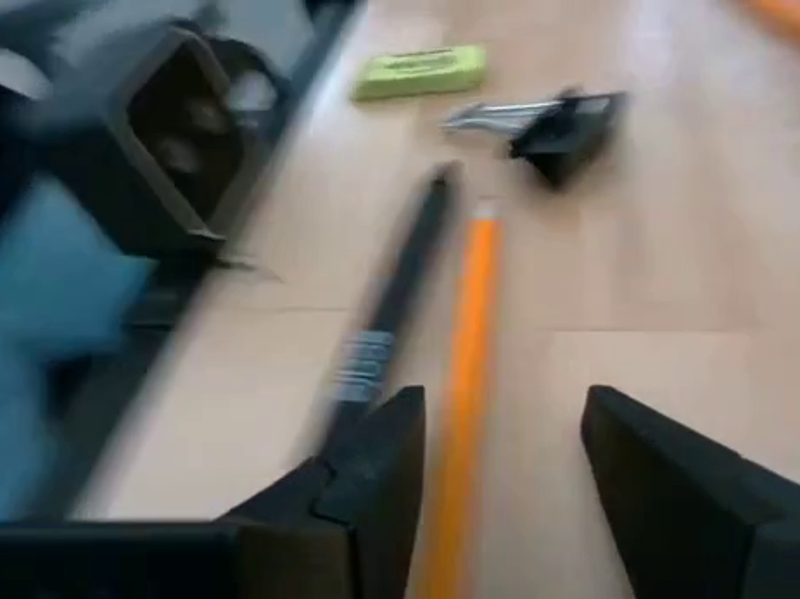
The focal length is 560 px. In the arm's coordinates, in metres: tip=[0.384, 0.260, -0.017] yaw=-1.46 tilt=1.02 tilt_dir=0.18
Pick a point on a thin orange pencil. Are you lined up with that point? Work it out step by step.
Thin orange pencil: at (455, 397)
Spot straight below the gripper: (507, 407)
Offset right in the picture ≈ -0.009 m
Offset up in the picture ≈ 0.001 m
Picture right, in the arm's axes = (cos(yaw), sin(yaw)) = (cos(-1.46), sin(-1.46)) = (0.111, -0.994)
Picture up, in the arm's axes = (-sin(yaw), cos(yaw)) = (0.994, 0.111)
Move = offset right × picture right + offset up × picture up = -0.009 × (0.111, -0.994) + 0.001 × (0.994, 0.111) = (0.000, 0.009) m
New position = tip + move = (0.384, 0.260) + (0.000, 0.009) = (0.384, 0.269) m
Length of the move = √(0.000² + 0.009²) = 0.009 m
Lined up (within 0.02 m)? 0.009 < 0.02, so yes
